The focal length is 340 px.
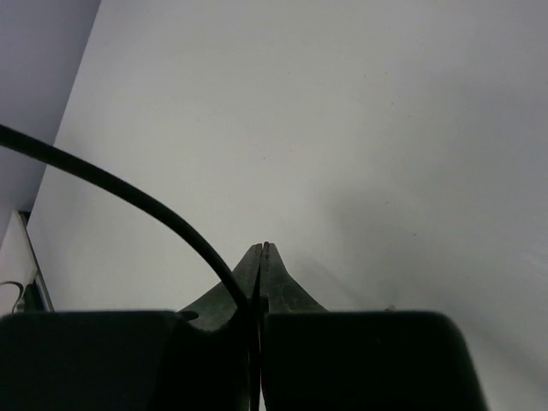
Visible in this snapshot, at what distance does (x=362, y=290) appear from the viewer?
0.563 feet

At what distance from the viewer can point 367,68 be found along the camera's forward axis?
187 mm

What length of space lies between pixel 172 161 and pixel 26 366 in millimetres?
286

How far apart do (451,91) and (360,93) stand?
0.158ft

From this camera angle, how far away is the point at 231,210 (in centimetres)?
24.4

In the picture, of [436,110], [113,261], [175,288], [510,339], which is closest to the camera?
[510,339]

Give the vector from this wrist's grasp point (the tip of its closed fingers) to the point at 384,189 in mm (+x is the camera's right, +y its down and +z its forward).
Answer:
(60, -29, 23)

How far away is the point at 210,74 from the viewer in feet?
0.932

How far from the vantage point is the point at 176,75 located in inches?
12.52

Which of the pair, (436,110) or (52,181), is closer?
(436,110)

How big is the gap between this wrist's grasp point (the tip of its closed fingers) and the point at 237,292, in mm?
59

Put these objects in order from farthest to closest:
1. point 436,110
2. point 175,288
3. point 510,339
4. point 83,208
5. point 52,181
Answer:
1. point 52,181
2. point 83,208
3. point 175,288
4. point 436,110
5. point 510,339

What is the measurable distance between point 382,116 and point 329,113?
34 millimetres

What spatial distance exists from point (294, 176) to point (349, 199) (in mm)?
41

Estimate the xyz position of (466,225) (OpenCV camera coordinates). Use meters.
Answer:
(0.082, 0.008, 0.145)

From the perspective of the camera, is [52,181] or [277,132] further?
[52,181]

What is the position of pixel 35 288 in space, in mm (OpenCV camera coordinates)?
(-343, 116, 478)

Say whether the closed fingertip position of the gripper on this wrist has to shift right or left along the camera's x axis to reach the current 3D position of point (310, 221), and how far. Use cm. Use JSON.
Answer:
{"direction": "right", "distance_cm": 2.5}

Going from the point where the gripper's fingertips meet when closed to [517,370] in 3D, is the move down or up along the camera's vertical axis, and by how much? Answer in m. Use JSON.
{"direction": "down", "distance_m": 0.043}

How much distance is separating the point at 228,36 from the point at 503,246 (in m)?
0.247

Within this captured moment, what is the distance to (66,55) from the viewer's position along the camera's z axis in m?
0.545

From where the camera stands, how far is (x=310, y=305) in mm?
81

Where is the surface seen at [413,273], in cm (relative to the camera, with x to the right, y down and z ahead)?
(6.4, 3.0, 15.7)

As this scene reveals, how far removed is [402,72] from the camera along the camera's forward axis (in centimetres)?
17.4

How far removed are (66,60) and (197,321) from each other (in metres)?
0.638

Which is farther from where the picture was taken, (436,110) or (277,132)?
(277,132)

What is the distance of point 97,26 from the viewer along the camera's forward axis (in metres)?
0.481
